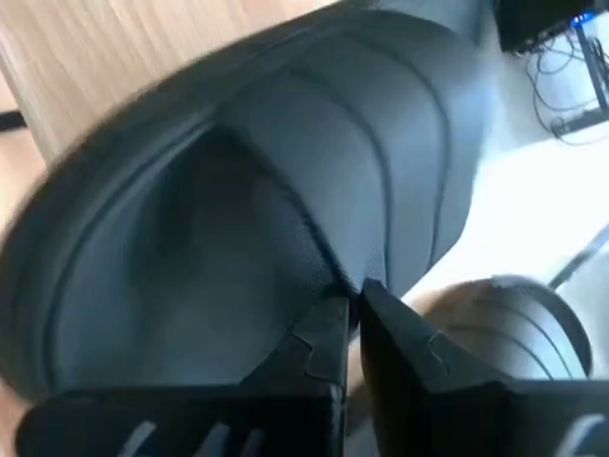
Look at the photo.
Comparing the surface at [390, 319] with the surface at [510, 135], the nearer to the camera is the surface at [390, 319].
The surface at [505, 59] has a depth from the camera of 2.4 meters.
Comparing the surface at [10, 202] with the surface at [579, 231], the nearer to the camera is the surface at [10, 202].
